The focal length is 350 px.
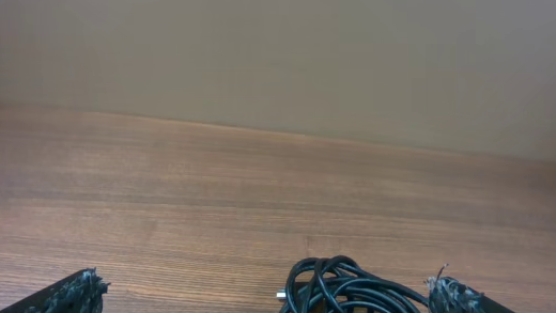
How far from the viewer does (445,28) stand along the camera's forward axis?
22.24 inches

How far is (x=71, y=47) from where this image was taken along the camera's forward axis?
55.8 cm

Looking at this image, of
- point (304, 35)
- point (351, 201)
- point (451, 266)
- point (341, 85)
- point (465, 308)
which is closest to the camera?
point (465, 308)

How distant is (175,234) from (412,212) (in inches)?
11.84

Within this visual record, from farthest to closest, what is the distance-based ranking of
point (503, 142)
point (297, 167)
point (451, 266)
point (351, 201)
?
point (503, 142), point (297, 167), point (351, 201), point (451, 266)

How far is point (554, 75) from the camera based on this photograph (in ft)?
1.99

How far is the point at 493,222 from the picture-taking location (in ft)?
1.52

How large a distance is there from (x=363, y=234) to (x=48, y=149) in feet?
1.43

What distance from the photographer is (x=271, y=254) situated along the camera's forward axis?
351mm

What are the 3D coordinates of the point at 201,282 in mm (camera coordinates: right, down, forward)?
(-69, 114, 307)

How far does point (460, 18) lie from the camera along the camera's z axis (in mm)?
559

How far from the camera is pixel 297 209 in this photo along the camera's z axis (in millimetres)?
426

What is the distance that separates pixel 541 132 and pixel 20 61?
3.059ft

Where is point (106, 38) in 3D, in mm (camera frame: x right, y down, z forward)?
(-276, -189, 554)

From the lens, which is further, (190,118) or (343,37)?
(190,118)

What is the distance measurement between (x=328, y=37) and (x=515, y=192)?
0.39m

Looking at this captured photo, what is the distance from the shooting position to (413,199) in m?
0.49

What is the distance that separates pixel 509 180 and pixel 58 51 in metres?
0.78

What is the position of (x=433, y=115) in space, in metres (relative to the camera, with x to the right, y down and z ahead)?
(0.282, -0.073, 0.637)

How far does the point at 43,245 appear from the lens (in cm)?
31.8

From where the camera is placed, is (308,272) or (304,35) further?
(304,35)

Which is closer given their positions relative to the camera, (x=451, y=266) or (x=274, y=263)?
(x=274, y=263)

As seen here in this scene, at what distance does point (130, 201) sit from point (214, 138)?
205 millimetres
